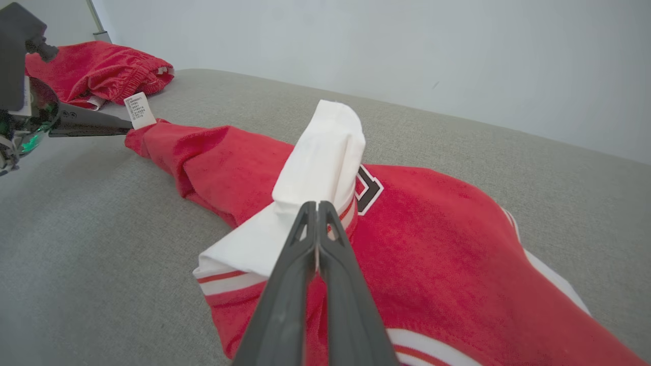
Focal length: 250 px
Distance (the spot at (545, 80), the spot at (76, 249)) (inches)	27
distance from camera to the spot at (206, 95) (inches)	15
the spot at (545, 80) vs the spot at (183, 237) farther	spot at (545, 80)
